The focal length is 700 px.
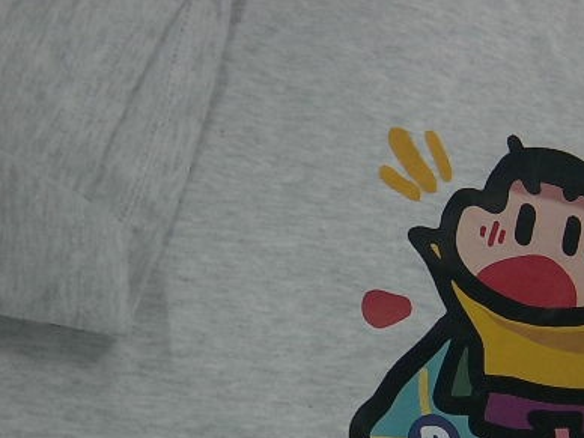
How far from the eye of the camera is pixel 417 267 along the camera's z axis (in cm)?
29.9

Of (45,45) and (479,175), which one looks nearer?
(45,45)

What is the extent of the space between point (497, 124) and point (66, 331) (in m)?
0.213

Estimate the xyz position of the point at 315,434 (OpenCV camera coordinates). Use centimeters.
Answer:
(0.9, 8.2, 26.2)

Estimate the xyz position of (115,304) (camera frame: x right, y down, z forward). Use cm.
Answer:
(-5.8, 2.8, 22.4)

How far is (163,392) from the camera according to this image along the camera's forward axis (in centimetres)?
24.3

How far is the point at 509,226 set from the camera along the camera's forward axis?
1.061ft

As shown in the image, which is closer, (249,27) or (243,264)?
(243,264)

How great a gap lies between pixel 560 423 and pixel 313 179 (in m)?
0.157

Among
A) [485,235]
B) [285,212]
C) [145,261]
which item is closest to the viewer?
[145,261]

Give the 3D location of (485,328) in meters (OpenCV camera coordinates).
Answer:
(0.084, 0.048, 0.306)

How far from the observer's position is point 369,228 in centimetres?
29.3

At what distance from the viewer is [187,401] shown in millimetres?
246

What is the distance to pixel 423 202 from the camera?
1.006 ft

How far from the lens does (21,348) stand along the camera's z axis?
0.748 feet

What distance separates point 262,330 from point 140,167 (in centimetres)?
7.6

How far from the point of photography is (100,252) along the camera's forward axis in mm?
227

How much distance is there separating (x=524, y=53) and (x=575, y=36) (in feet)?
0.120

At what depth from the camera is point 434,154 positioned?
314 mm

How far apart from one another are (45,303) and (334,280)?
115 millimetres

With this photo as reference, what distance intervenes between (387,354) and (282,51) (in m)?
0.131

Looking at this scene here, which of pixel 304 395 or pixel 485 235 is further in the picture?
pixel 485 235

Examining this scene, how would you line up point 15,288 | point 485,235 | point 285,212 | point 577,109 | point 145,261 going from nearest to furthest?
point 15,288
point 145,261
point 285,212
point 485,235
point 577,109
